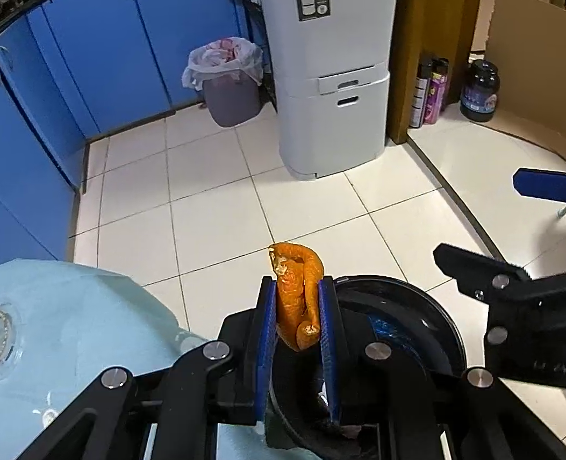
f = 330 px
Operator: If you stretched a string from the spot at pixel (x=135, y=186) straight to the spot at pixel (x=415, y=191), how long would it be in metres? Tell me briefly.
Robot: Roughly 1.015 meters.
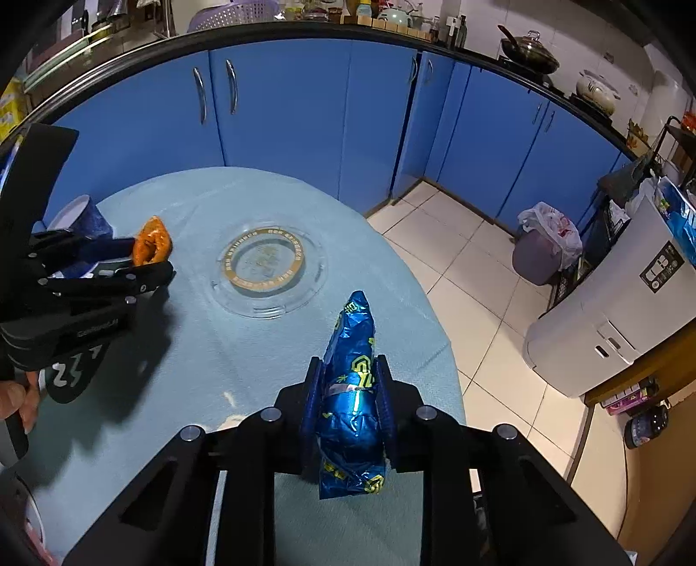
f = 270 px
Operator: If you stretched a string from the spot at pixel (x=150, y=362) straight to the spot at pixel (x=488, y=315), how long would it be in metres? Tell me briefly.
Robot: Roughly 1.015 meters.
